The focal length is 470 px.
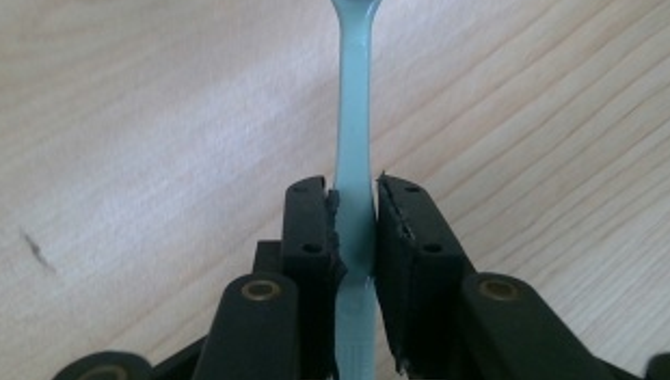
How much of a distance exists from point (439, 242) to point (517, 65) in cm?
11.2

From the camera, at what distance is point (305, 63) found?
16.4 centimetres

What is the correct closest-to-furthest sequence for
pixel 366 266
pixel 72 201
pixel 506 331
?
pixel 506 331 → pixel 366 266 → pixel 72 201

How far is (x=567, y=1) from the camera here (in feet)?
0.558

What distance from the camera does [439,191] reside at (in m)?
0.166

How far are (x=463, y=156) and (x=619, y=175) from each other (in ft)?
0.182

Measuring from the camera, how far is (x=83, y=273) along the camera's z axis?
15.8 centimetres

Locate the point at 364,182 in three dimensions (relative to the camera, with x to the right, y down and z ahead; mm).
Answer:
(6, -2, 102)

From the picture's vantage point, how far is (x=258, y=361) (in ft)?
0.189

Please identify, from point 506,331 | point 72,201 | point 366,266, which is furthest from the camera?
point 72,201

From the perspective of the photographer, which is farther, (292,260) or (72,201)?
(72,201)

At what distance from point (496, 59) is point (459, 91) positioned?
1.7 cm

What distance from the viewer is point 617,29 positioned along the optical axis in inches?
6.73

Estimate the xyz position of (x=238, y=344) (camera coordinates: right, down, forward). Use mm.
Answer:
(-13, 20, 60)

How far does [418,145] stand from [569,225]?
60 mm

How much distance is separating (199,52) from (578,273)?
153 millimetres

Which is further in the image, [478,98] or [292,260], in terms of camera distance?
[478,98]

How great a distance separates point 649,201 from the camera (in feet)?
0.561

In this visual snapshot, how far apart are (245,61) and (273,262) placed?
0.099 meters

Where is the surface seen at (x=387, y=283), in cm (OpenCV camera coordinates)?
(1.0, 1.8, 9.2)

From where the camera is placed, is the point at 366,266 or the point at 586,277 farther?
the point at 586,277

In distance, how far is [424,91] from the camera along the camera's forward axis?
166mm

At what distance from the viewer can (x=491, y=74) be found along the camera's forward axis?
0.168 m
